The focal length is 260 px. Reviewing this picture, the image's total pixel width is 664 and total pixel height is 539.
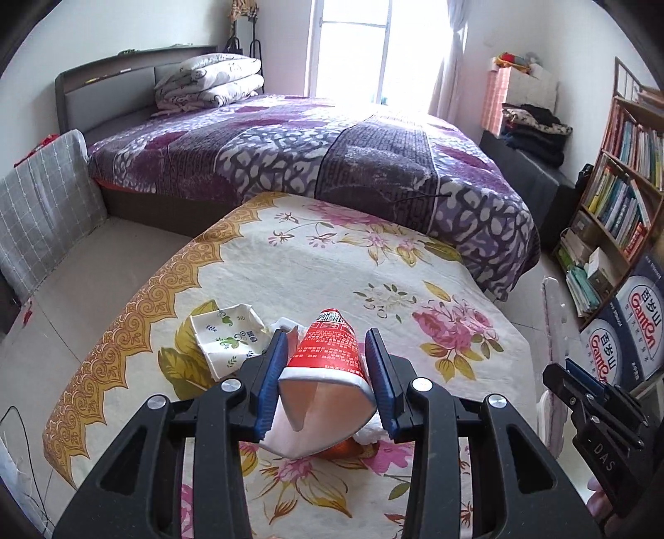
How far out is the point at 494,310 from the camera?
0.391 metres

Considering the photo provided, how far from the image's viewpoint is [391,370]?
8.6cm

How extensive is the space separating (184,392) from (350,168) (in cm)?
51.0

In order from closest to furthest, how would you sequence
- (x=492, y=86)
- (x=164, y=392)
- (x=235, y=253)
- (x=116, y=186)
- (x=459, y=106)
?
(x=164, y=392) < (x=235, y=253) < (x=116, y=186) < (x=492, y=86) < (x=459, y=106)

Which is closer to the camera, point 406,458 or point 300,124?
point 406,458

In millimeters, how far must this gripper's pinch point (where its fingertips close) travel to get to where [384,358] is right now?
43

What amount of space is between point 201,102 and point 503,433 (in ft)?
5.855

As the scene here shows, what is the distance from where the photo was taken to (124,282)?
66.1 centimetres

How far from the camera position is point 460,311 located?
351mm

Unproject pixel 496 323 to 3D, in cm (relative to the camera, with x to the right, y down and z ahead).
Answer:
(28.6, 8.2, 35.8)

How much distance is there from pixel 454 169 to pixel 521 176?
1.079 metres

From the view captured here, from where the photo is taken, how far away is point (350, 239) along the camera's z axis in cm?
44.1

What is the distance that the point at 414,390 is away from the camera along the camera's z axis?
0.237 feet

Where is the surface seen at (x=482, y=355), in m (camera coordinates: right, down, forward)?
(0.217, 0.112, 0.298)

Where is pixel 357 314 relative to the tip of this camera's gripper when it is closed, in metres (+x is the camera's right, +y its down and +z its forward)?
(0.041, 0.018, 0.207)

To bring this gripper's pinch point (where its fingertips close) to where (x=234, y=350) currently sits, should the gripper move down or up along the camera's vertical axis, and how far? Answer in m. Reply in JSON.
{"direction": "down", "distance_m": 0.045}

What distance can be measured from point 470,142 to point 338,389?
1272 mm

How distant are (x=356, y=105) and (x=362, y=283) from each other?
141.6cm

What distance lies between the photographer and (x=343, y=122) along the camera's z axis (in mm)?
812

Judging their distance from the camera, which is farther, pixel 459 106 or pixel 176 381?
pixel 459 106

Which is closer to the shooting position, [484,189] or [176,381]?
[176,381]

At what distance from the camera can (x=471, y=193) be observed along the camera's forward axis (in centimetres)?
48.4

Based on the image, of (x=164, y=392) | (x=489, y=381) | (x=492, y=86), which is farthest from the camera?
(x=492, y=86)

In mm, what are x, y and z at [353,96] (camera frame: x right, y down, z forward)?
(265, -1808, 2126)

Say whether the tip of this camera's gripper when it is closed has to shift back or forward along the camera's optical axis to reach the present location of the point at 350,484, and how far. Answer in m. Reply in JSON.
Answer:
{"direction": "forward", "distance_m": 0.056}

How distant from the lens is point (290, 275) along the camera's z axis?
374mm

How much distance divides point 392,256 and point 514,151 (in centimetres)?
159.2
